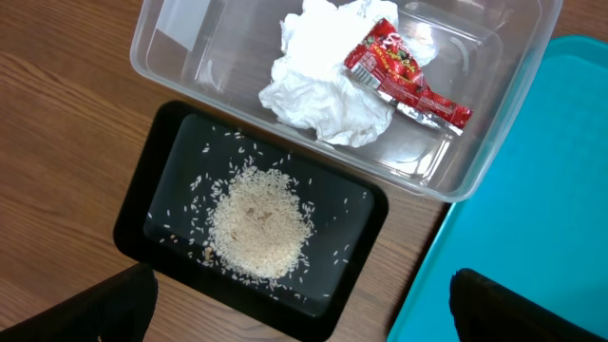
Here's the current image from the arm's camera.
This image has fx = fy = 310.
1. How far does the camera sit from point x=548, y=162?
0.33 m
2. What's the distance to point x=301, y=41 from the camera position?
0.33 m
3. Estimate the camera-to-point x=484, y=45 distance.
0.33 m
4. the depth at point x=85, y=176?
0.40 m
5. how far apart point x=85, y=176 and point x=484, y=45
0.50 m
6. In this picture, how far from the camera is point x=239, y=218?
0.37 m
